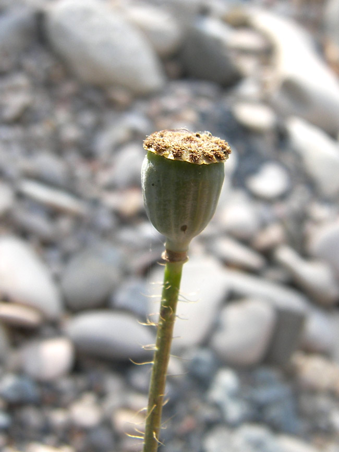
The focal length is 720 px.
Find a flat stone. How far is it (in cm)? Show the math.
Pixel: (110, 335)
Endpoints: (65, 327), (153, 342)
Apparent size = sqrt((153 - 65)**2 + (342 - 327)**2) = 89 px
Real size ~ 3.2 cm
Depth = focal length * real size / apparent size = 720 * 3.2 / 89 = 25.9 cm
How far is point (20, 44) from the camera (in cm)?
37.0
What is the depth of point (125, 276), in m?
0.290
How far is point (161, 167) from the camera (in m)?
0.130
